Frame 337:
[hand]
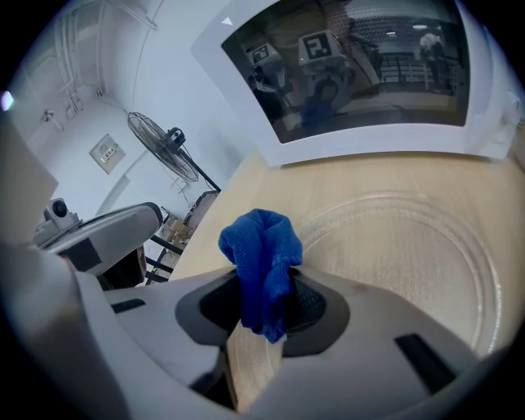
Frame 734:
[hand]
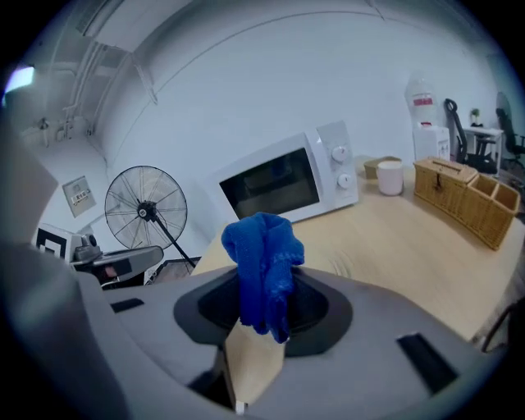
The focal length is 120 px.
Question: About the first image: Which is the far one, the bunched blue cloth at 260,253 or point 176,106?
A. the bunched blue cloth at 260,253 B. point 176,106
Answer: B. point 176,106

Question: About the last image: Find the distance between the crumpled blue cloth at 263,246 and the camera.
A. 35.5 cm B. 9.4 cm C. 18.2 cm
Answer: B. 9.4 cm

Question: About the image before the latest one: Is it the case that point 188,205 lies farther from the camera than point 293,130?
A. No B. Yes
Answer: B. Yes

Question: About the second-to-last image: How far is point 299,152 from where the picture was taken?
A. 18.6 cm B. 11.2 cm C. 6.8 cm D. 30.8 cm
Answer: A. 18.6 cm

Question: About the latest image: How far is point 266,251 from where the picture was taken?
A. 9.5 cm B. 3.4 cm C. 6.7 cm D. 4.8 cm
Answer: A. 9.5 cm

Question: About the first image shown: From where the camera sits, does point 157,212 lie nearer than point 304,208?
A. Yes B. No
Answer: A. Yes

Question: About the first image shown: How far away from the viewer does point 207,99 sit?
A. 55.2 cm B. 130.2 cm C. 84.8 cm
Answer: C. 84.8 cm

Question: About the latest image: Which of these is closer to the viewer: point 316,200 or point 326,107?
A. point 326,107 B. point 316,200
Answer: B. point 316,200

